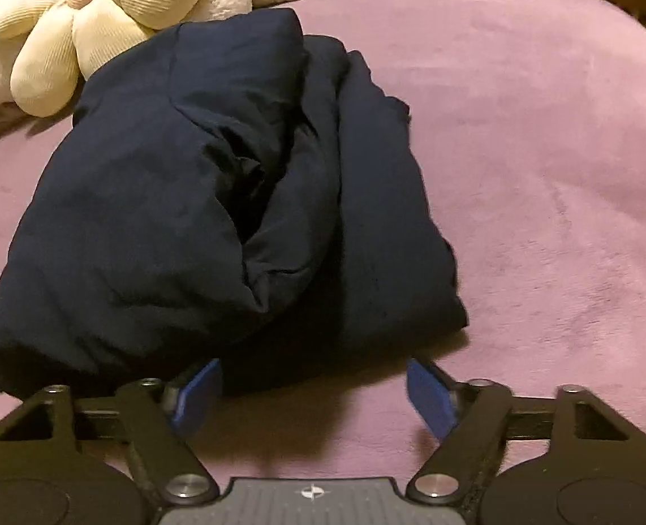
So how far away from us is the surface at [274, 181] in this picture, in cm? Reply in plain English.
Close to 19.2 cm.
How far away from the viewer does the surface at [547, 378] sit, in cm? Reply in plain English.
Maybe 18.3 cm.
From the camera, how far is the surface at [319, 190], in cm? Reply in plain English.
The surface at [319, 190] sits about 18.7 cm away.
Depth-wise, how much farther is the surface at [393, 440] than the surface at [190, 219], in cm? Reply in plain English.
Around 2.8 cm, I think.
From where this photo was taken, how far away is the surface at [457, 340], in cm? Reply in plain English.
The camera is 21.1 cm from the surface at [457, 340].
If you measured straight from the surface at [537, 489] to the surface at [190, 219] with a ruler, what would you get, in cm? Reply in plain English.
Roughly 14.6 cm in a straight line.
